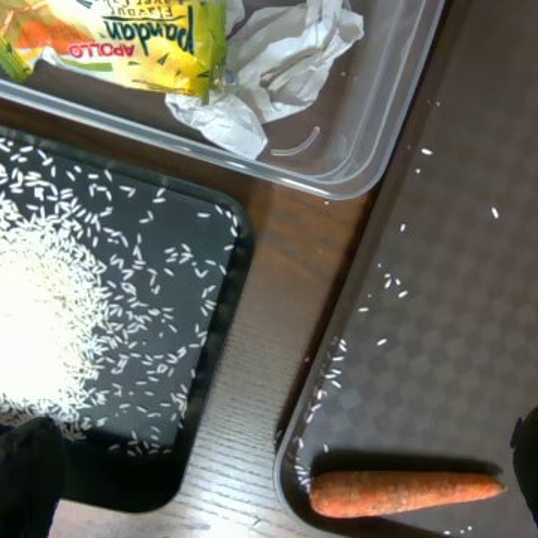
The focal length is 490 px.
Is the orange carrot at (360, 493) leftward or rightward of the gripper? Right.
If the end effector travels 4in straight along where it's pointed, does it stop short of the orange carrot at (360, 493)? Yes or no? Yes.
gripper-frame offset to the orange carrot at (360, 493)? Right: 1.9in / down: 7.6in / forward: 5.7in.
